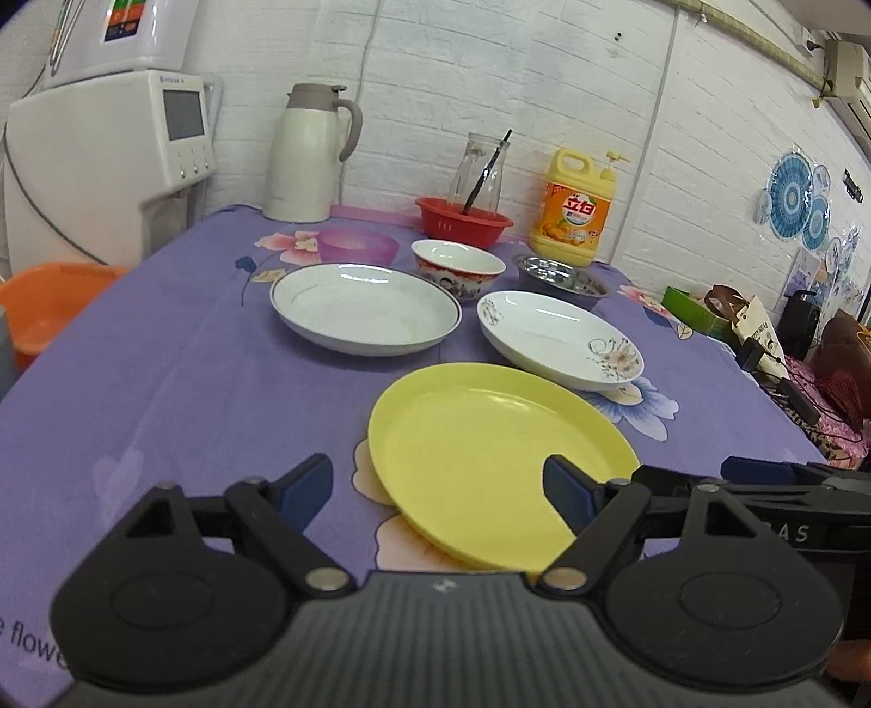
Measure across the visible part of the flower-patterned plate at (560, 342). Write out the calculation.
True size ≈ 17.3 cm
Opposite edges: (477, 308), (640, 375)
Size in pixels = sqrt((640 - 477)^2 + (375 - 308)^2) = 176 px
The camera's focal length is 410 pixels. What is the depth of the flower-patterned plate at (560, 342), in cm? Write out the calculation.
Distance = focal length * true size / size in pixels = 410 * 17.3 / 176 = 40.3 cm
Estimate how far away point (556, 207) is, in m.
0.751
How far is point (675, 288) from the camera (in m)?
1.018
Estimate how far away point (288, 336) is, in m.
0.323
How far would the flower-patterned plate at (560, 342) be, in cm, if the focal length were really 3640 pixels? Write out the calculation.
Distance = focal length * true size / size in pixels = 3640 * 17.3 / 176 = 357.8 cm
